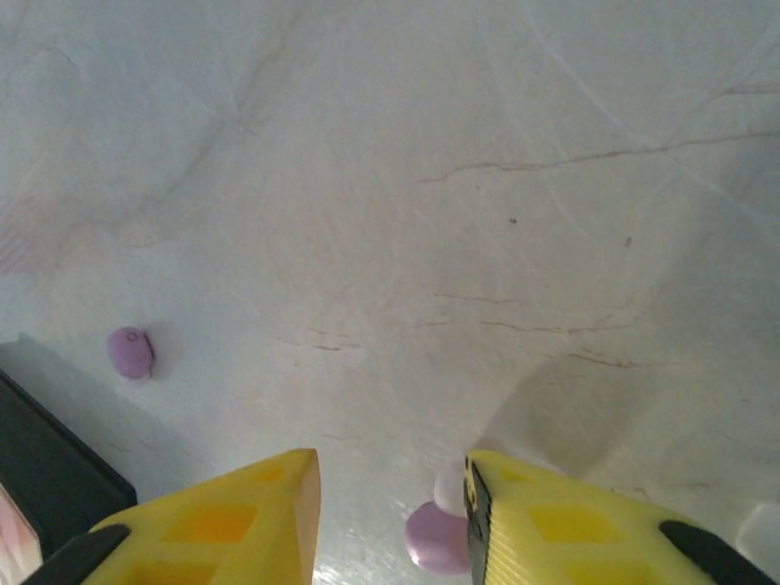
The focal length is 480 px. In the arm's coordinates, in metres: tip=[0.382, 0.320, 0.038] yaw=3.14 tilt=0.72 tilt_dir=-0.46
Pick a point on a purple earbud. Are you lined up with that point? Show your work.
Purple earbud: pixel (434, 536)
Going straight down, the gripper lands at: (455, 431)
Error right in the picture ≈ 0.002 m
Error up in the picture ≈ -0.021 m
Picture right, in the arm's axes = (cos(yaw), sin(yaw)) = (cos(3.14), sin(3.14)) = (-1.000, 0.002)
Picture up, in the arm's axes = (-sin(yaw), cos(yaw)) = (-0.002, -1.000)
Move = error right × picture right + error up × picture up = 0.002 × (-1.000, 0.002) + (-0.021) × (-0.002, -1.000) = (-0.002, 0.021) m
New position = tip + move = (0.382, 0.320) + (-0.002, 0.021) = (0.380, 0.341) m
Length of the move = √((-0.002)² + 0.021²) = 0.021 m
Lined up (within 0.02 m)? 0.021 ≥ 0.02, so no
